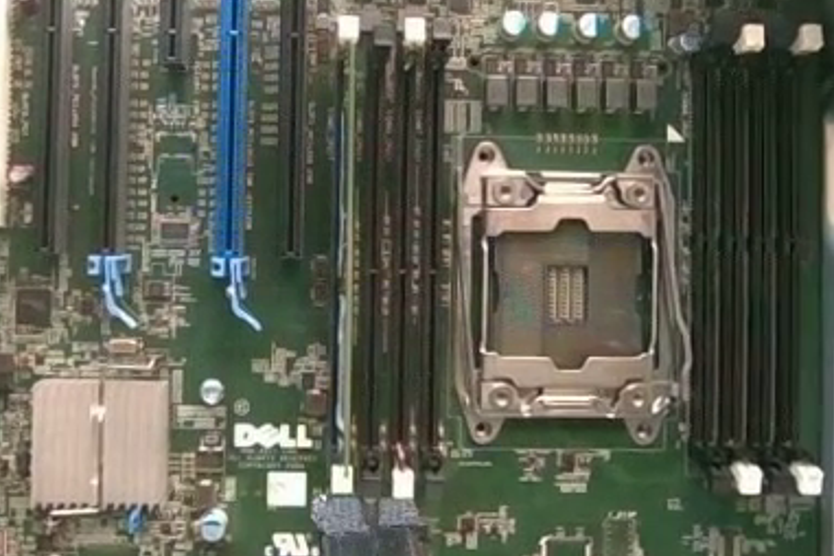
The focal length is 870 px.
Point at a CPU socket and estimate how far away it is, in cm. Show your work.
Pixel: (568, 272)
Opposite edges: (566, 174), (566, 417)
Apparent span = 417 - 174 = 243 px
Physical span ~ 8.4 cm
Depth = focal length * physical span / apparent span = 870 * 8.4 / 243 = 30.1 cm
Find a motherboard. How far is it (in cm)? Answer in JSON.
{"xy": [309, 174], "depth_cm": 30.2}
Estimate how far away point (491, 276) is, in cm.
30.0
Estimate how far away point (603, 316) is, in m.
0.301
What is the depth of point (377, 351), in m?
0.298
